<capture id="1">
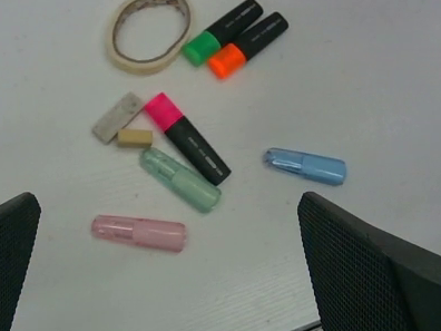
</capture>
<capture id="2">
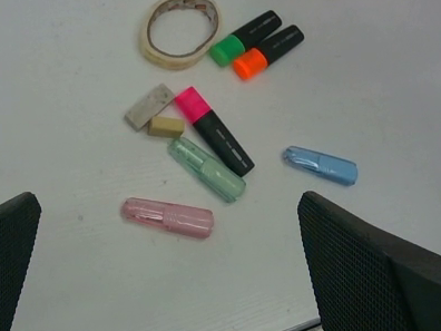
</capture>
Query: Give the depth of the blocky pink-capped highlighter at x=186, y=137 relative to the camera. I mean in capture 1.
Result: about 41.6 centimeters
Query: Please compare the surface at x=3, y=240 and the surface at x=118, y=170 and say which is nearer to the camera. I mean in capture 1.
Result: the surface at x=3, y=240
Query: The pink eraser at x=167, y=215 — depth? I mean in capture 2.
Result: about 39.7 centimeters
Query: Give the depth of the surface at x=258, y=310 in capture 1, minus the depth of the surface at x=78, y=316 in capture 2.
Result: 5.5 centimeters
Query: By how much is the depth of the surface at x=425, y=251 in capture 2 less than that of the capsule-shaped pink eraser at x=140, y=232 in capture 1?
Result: 28.8 centimeters
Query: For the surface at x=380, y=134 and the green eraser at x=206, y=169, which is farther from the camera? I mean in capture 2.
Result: the surface at x=380, y=134
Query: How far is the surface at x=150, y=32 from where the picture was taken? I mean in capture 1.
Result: about 44.9 centimeters
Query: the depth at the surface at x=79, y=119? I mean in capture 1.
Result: about 40.9 centimeters
